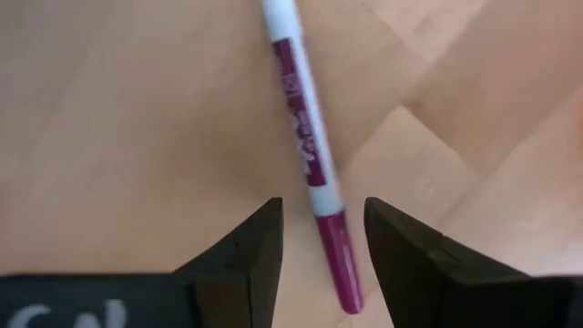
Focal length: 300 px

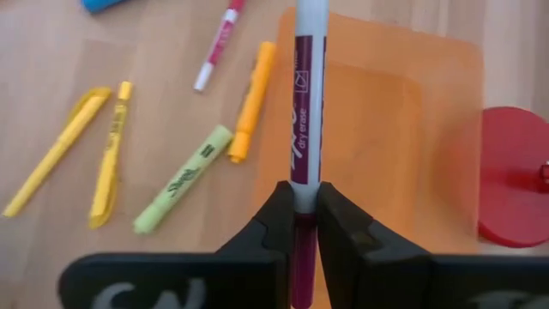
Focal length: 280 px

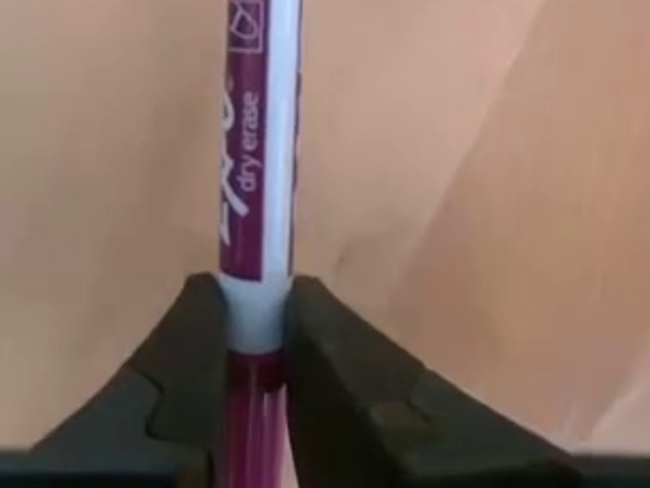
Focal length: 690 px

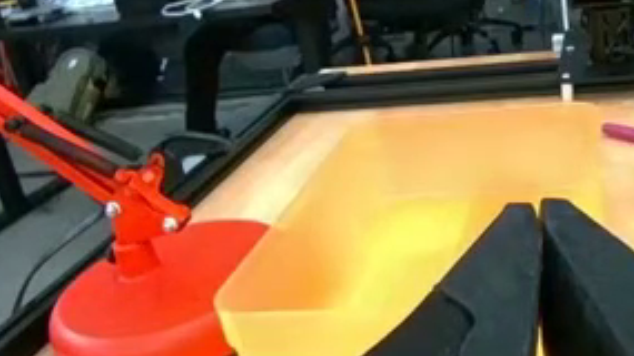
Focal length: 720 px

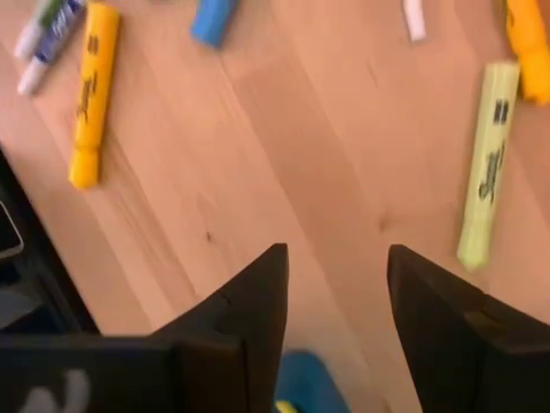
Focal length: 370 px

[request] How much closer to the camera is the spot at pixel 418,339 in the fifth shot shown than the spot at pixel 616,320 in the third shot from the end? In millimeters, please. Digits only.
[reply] 67
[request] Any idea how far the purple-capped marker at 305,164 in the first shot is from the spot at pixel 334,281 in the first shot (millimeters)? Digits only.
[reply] 52
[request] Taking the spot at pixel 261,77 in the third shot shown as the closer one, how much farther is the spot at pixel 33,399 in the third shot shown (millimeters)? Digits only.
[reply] 43
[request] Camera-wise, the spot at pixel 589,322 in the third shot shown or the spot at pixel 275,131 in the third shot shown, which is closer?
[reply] spot at pixel 275,131 in the third shot shown
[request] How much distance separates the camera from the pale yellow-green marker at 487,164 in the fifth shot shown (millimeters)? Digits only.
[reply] 205
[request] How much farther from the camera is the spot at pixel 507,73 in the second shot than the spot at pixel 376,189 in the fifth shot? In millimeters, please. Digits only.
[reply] 86
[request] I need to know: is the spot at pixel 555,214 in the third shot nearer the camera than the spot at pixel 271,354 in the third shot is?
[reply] no
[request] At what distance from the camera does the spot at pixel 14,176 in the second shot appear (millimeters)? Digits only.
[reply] 246
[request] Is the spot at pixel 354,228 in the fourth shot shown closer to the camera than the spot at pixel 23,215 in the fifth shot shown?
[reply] no
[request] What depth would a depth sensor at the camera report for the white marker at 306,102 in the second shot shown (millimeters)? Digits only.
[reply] 90
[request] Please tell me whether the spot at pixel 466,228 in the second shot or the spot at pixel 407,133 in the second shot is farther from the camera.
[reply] spot at pixel 407,133 in the second shot
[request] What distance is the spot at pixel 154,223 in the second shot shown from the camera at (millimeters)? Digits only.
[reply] 245
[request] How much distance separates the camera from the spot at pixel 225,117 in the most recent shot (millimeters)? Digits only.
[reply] 256
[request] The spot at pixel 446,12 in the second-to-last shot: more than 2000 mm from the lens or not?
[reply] yes
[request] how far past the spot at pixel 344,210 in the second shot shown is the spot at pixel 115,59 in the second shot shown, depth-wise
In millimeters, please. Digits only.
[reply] 188
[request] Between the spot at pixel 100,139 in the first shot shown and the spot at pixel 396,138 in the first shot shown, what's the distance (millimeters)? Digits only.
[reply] 110
